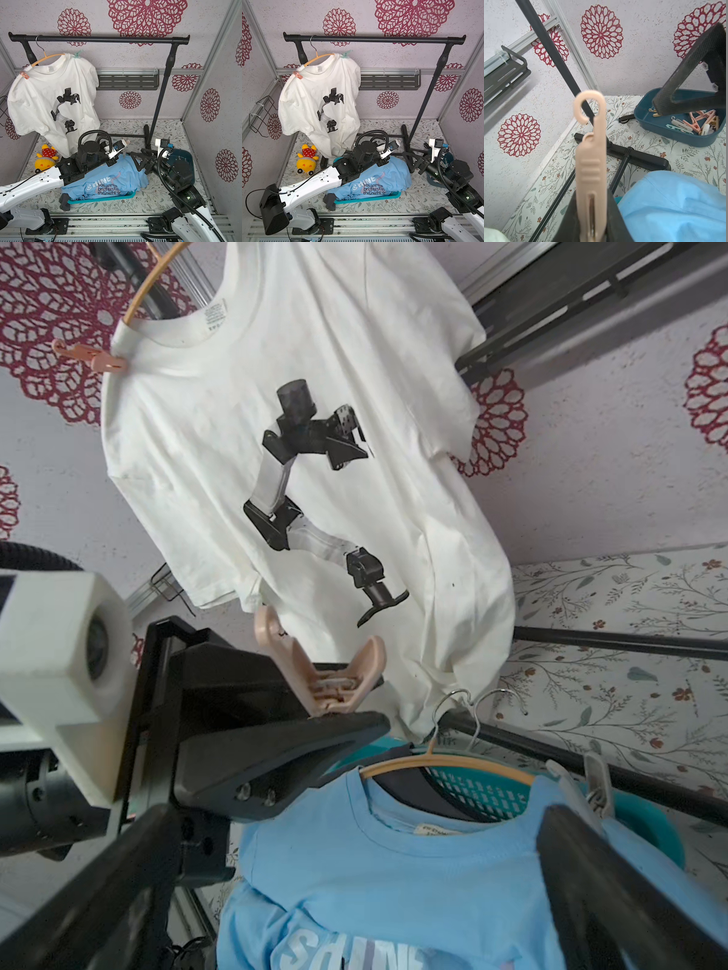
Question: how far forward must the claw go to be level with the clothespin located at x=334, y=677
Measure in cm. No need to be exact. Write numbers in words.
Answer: Seven centimetres

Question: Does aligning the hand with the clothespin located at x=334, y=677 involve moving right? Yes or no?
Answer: No

